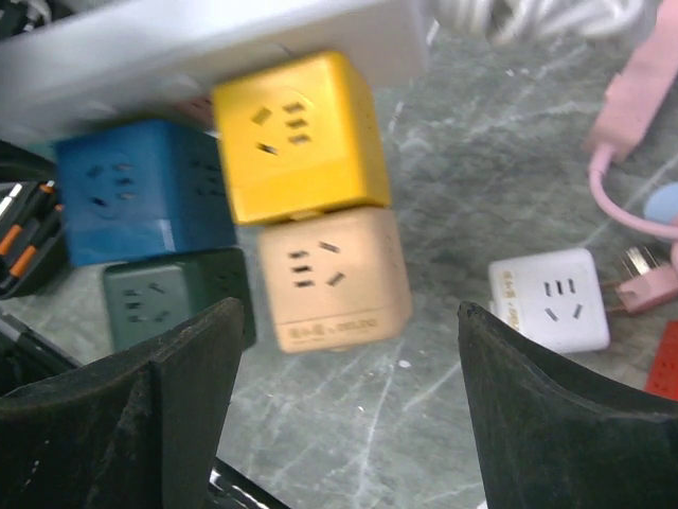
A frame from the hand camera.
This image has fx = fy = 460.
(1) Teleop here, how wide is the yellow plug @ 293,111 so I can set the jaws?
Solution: 6.6 centimeters.
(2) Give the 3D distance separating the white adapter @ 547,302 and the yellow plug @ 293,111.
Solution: 17.2 centimeters.
